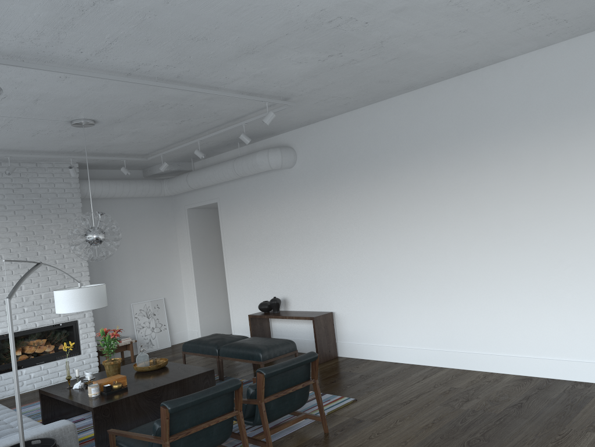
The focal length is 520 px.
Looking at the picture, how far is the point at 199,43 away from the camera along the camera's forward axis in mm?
3914

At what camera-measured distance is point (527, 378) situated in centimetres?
522

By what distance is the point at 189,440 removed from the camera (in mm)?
3579

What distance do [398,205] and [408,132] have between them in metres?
0.88

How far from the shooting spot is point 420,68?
17.1 ft

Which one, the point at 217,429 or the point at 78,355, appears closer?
the point at 217,429

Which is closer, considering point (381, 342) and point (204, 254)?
point (381, 342)

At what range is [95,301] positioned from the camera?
447 cm

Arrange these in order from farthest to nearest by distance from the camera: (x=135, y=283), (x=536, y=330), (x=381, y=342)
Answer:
1. (x=135, y=283)
2. (x=381, y=342)
3. (x=536, y=330)

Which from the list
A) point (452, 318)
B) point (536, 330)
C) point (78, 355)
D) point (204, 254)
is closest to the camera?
point (536, 330)

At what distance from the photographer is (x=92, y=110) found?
5301 millimetres

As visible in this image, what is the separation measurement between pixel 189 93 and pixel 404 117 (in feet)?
8.33

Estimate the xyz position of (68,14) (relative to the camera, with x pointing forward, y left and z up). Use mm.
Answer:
(3220, 1429, 1302)

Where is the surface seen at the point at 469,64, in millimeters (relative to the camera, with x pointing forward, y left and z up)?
(5264, -1760, 1617)

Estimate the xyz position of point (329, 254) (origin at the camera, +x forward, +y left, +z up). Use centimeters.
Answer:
(709, -44, -43)

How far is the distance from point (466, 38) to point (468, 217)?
1.97 meters

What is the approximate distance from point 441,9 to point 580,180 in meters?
2.23

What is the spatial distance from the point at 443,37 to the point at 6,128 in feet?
15.1

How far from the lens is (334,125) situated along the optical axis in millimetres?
6880

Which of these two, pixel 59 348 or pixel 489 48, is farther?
pixel 59 348

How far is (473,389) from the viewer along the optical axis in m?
5.06

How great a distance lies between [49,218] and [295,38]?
207 inches

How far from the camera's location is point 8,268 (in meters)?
7.10
